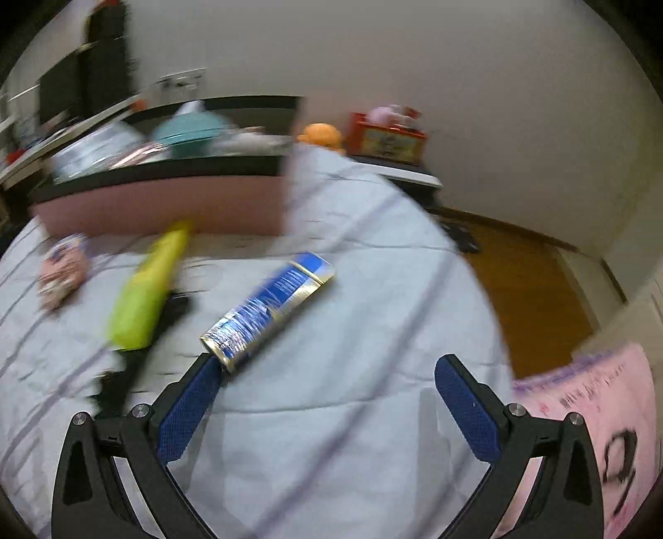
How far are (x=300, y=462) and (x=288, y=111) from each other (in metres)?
0.36

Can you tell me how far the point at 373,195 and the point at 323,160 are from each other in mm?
78

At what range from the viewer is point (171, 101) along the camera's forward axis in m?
0.84

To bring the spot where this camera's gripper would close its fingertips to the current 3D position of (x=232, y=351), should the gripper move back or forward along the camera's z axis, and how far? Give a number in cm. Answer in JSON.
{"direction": "back", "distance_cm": 2.6}

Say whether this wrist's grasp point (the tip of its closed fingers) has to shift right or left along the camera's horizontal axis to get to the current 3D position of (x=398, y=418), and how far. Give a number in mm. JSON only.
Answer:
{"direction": "right", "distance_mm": 31}

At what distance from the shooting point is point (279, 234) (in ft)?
0.55

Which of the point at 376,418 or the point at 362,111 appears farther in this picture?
the point at 362,111

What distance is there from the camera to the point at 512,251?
146.9 cm

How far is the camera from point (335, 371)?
0.369ft

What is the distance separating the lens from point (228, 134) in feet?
0.51

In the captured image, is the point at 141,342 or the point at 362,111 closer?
the point at 141,342

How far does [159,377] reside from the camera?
9.8 cm

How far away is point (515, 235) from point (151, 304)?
2.24 metres

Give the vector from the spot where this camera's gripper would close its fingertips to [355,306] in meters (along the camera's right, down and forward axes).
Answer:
(0.014, -0.025, 0.008)

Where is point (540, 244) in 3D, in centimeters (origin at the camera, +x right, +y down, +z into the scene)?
(189.5, -34.9, 164.8)

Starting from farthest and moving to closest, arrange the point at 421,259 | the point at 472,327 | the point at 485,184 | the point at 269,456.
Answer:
the point at 485,184 > the point at 421,259 > the point at 472,327 > the point at 269,456

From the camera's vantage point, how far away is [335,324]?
5.07 inches

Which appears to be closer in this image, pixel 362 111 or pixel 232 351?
pixel 232 351

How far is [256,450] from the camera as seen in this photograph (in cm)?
8.6

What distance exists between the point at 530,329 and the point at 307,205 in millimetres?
1457

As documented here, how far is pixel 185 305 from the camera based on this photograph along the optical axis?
0.12 meters

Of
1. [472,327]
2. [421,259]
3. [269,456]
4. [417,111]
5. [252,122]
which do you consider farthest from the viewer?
[417,111]

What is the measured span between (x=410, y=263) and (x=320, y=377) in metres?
0.10

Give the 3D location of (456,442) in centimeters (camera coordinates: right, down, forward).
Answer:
(6.1, 7.5, 9.3)

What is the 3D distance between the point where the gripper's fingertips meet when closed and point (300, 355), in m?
0.02

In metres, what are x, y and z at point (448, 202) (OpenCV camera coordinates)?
(0.778, -0.526, 1.446)

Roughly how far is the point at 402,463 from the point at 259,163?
16.7cm
